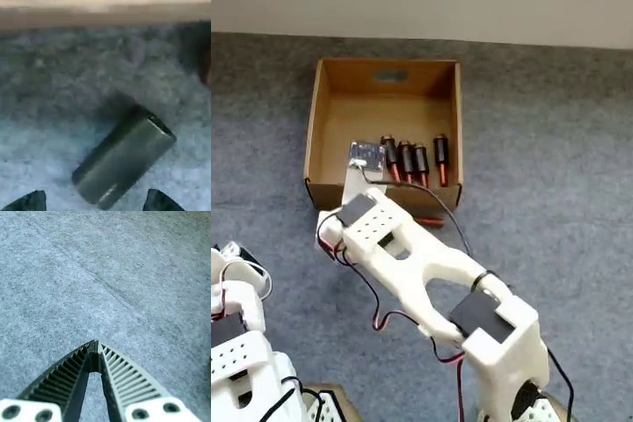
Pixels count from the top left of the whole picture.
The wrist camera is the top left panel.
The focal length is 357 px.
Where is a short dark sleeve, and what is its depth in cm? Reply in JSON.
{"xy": [125, 157], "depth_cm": 14.4}
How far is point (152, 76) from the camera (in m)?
0.140
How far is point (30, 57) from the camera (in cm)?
15.2
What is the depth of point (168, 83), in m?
0.139
